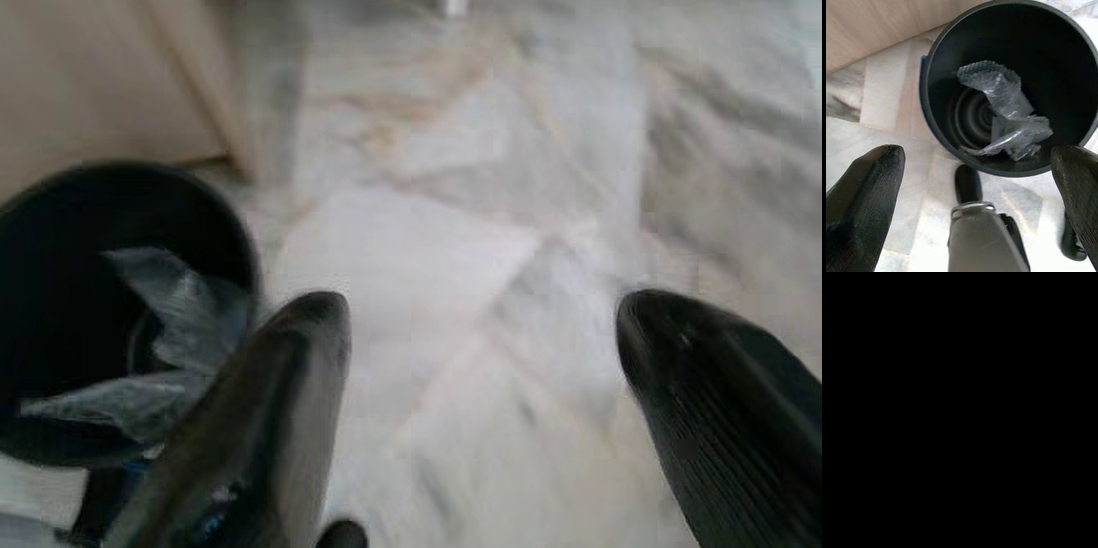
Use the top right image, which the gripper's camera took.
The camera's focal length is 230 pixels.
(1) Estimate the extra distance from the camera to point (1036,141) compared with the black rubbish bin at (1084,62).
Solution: About 0.077 metres
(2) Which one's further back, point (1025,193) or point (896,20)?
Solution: Point (1025,193)
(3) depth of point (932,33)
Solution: About 0.654 metres
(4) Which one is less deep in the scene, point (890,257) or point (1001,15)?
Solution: Point (1001,15)
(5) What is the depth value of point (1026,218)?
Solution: About 0.621 metres
